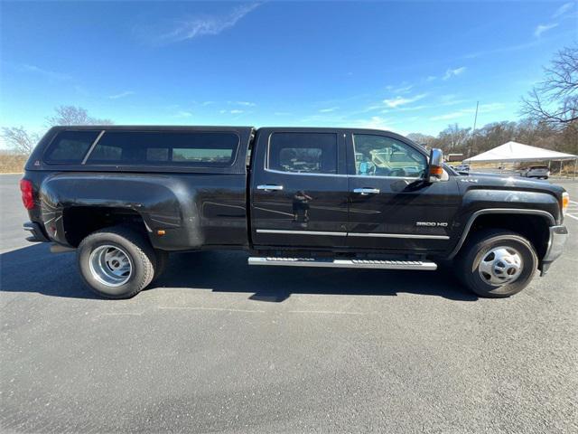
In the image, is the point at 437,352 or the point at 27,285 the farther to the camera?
the point at 27,285

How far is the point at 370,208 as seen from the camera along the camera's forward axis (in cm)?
322

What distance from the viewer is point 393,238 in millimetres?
3307

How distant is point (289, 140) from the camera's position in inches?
134

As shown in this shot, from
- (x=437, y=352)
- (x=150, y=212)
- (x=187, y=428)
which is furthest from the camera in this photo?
(x=150, y=212)

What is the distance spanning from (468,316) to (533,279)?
1.78 m

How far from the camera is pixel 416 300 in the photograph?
3.36 meters

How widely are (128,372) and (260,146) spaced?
2614 mm

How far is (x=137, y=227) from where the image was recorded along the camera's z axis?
142 inches

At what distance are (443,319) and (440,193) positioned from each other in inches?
56.3

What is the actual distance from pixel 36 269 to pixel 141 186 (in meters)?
2.70

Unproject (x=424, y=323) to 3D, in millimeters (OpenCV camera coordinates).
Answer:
(1465, 1144, 2896)

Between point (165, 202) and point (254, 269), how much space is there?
1720mm

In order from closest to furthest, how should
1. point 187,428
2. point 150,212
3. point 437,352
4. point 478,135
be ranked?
point 187,428 < point 437,352 < point 150,212 < point 478,135

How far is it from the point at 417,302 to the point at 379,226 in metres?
1.06

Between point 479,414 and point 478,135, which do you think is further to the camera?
point 478,135

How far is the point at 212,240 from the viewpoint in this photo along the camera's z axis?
3398 millimetres

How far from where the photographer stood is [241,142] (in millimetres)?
3328

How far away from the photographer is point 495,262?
333 cm

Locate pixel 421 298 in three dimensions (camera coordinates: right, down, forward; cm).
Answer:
(168, 104, 340)

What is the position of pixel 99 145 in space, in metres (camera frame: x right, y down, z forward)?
(-2.37, -0.90, 3.37)

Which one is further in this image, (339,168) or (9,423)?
(339,168)

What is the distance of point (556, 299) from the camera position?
3.34m
